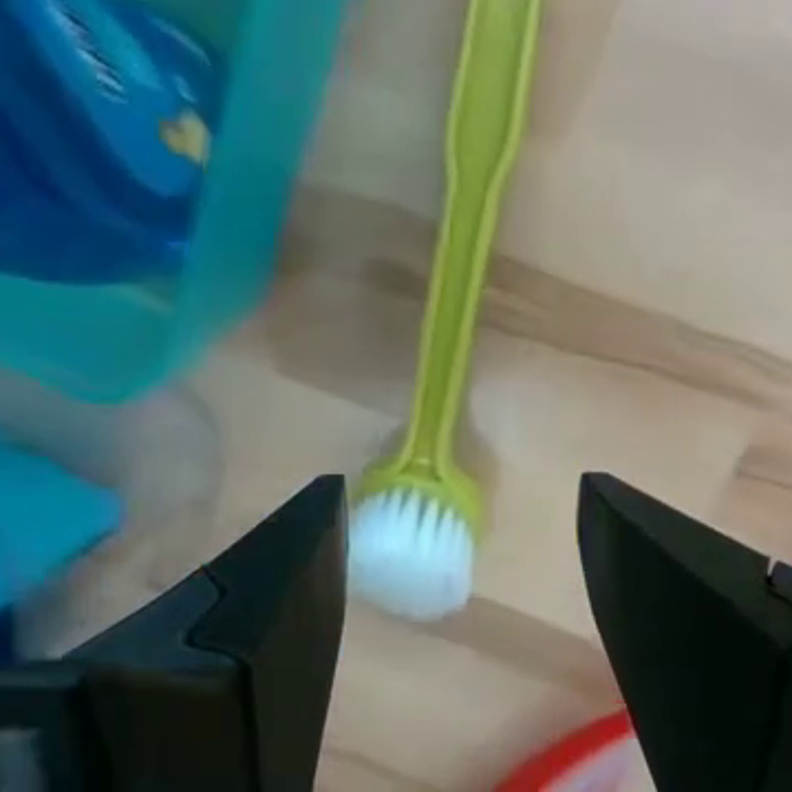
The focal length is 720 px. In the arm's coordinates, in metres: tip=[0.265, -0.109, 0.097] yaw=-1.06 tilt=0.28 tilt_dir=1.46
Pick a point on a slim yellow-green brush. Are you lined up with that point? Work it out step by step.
Slim yellow-green brush: pixel (448, 329)
Going straight down, the gripper lands at: (530, 385)
Gap right in the image: about -0.021 m
Gap up in the image: about 0.018 m
Image right, in the arm's axes = (cos(yaw), sin(yaw)) = (cos(-1.06), sin(-1.06)) = (0.489, -0.872)
Image up, in the arm's axes = (-sin(yaw), cos(yaw)) = (0.872, 0.489)
Move = gap right * image right + gap up * image up = -0.021 * (0.489, -0.872) + 0.018 * (0.872, 0.489) = (0.005, 0.027) m
Goal = tip + move = (0.265, -0.109) + (0.005, 0.027) = (0.270, -0.082) m
Length of the move = sqrt(0.005^2 + 0.027^2) = 0.027 m
Lined up (within 0.02 m)? 0.027 >= 0.02, so no
